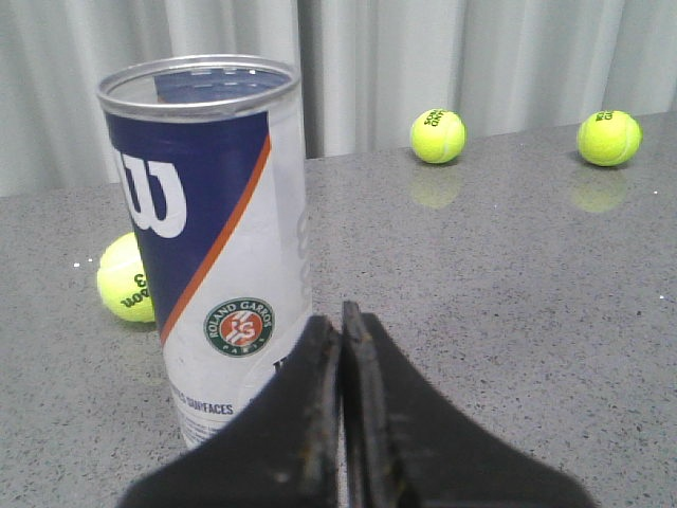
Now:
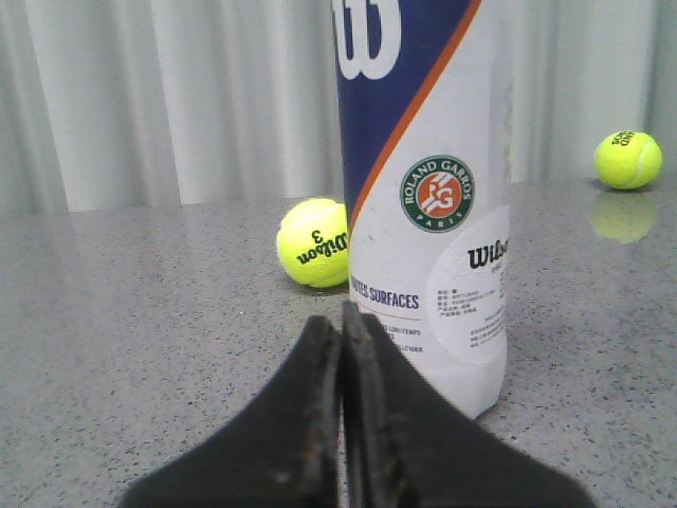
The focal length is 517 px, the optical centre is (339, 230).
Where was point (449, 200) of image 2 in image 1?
[251, 331]
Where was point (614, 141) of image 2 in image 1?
[426, 121]
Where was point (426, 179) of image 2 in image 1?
[228, 318]
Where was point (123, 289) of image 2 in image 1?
out of view
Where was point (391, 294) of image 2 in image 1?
[207, 404]
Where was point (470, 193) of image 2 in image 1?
[270, 320]
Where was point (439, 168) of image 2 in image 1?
[239, 308]
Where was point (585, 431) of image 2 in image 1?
hidden
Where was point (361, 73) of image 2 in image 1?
[151, 228]
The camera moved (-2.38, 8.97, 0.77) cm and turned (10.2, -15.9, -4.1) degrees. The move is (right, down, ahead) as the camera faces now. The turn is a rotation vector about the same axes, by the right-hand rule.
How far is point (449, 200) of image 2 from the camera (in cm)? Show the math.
In image 1: (251, 331)
Lens distortion: small
Corrected for the turn = (251, 331) rotated by (-10.2, 15.9, 4.1) degrees = (384, 428)
Shift in y = 428 - 200 = 228 px
Pixels from centre = 428 - 230 = 198 px
Depth = (focal length * move down - pixels from centre * move ahead) / shift = (517 * 8.97 - 198 * 0.77) / 228 = (4637.49 - 152.46) / 228 = 4485.03 / 228 = 19.7 cm
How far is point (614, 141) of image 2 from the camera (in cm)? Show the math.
In image 1: (426, 121)
Lens distortion: small
Corrected for the turn = (426, 121) rotated by (-10.2, 15.9, 4.1) degrees = (587, 222)
Shift in y = 222 - 141 = 81 px
Pixels from centre = 222 - 230 = -8 px
Depth = (focal length * move down - pixels from centre * move ahead) / shift = (517 * 8.97 - (-8) * 0.77) / 81 = (4637.49 - (-6.16)) / 81 = 4643.65 / 81 = 57.3 cm
